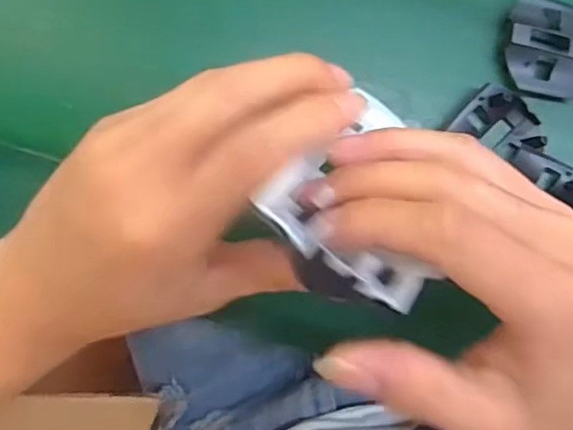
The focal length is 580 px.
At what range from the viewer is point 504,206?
18.2 centimetres

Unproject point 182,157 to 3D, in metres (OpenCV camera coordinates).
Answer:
(-0.030, -0.019, 0.183)

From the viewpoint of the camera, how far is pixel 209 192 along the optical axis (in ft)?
0.59

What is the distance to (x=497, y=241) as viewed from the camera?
172 millimetres

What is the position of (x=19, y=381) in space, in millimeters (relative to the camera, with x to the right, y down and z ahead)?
(-94, 56, 240)

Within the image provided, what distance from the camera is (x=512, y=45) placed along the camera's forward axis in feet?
0.95

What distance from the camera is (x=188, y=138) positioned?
0.18 m

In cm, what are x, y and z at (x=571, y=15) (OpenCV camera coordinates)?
(15.7, -10.9, 29.0)

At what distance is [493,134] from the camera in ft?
1.02

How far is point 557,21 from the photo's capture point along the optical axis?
0.953 ft

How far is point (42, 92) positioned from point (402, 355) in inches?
9.85

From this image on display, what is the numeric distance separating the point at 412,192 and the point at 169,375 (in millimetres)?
373

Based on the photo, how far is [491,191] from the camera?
18.6 cm

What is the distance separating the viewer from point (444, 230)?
169 millimetres
